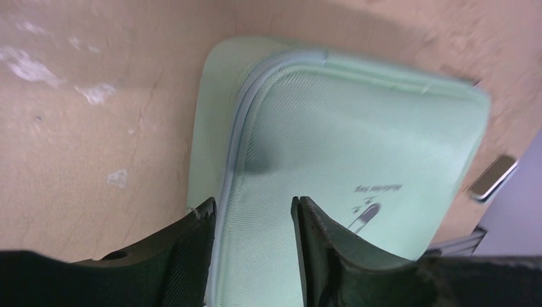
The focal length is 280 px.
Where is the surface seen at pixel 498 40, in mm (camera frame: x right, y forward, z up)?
(303, 367, 156)

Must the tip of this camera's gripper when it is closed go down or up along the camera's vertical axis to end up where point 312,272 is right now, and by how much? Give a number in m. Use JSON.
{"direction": "down", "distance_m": 0.019}

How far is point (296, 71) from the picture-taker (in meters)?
0.146

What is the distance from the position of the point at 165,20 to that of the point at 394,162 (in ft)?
0.662

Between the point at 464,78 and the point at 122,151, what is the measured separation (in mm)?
422

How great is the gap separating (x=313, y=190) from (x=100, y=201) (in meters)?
0.172

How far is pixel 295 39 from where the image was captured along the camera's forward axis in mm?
235

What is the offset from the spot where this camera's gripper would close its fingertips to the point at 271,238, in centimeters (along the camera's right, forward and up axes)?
(0.5, 4.4, -3.2)

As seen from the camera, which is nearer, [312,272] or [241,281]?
[312,272]

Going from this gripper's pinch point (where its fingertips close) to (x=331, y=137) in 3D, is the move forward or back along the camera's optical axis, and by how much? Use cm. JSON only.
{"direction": "forward", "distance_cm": 3.1}

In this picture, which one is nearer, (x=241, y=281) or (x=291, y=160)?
(x=291, y=160)

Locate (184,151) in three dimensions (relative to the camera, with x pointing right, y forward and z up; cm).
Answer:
(-7.8, 23.5, 0.4)

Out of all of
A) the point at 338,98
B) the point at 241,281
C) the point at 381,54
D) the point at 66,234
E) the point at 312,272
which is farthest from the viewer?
the point at 381,54

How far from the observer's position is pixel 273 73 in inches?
5.58

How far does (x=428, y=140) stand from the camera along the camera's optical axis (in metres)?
0.232

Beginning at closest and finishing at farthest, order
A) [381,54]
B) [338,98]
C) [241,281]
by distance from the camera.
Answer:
[338,98] → [241,281] → [381,54]

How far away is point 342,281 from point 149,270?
4.4 cm

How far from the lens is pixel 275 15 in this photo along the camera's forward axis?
0.713 feet

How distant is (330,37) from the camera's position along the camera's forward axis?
24.8cm

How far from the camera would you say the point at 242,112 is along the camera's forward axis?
14.4 cm

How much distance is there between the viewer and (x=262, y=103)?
0.144m

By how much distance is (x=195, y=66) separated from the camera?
0.683ft

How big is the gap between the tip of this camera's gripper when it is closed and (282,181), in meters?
0.030

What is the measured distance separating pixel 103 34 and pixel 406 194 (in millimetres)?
270

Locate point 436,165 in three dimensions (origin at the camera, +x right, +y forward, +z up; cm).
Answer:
(15.2, 25.7, -0.9)

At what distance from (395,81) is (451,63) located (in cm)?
21.9
